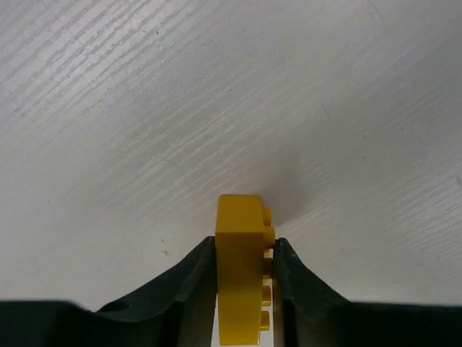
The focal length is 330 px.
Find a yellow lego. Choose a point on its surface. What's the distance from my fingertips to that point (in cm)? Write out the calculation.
Where the fingertips would meet: pixel (242, 245), depth ≈ 14.9 cm
Yellow lego: pixel (244, 231), depth ≈ 12.7 cm
Ahead = object depth − fingertip depth = 12.7 − 14.9 = -2.2 cm
Right of the fingertips ≈ 0.1 cm
Down from the fingertips ≈ -0.8 cm
Total distance = √(ahead² + right² + down²) = √((-2.2)² + 0.1² + (-0.8)²) = 2.3 cm
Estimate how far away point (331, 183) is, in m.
0.15
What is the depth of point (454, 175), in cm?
14.6
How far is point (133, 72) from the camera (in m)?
0.13
